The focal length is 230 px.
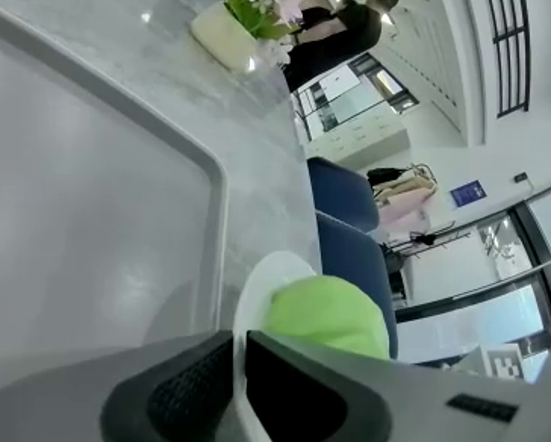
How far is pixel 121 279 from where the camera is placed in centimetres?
11.4

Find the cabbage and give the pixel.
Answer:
[326,311]

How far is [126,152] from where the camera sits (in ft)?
0.461

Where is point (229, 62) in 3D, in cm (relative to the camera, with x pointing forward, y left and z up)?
(37.3, 7.7, 29.7)

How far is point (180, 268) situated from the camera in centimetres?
15.1

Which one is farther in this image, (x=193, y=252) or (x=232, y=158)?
(x=232, y=158)

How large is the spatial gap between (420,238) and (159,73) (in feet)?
10.196

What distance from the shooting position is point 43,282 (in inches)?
2.97

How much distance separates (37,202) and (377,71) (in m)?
6.738

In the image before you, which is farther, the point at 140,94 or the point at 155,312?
the point at 140,94

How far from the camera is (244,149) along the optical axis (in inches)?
12.54

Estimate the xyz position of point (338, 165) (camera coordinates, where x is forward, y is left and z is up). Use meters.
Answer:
(0.889, -0.248, 0.215)

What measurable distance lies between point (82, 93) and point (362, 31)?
1.737m

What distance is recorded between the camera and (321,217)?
51.1 centimetres

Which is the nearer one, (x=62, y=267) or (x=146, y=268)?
(x=62, y=267)

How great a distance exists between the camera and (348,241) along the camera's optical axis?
47.7 centimetres

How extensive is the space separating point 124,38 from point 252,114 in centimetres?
24.3

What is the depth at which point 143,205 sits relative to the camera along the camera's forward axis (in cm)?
14.2
